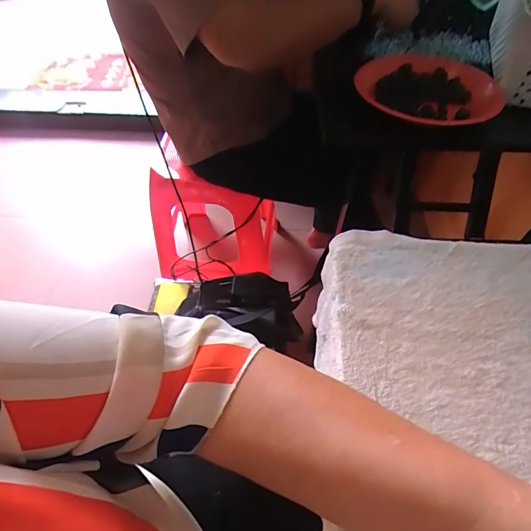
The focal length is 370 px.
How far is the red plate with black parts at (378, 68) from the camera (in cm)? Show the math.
Opposite edges: (354, 83), (504, 98)
Real size ≈ 22.2 cm
Size in pixels = √((504 - 354)² + (98 - 83)²) = 151 px
Depth = focal length × real size / size in pixels = 370 × 22.2 / 151 = 54.4 cm
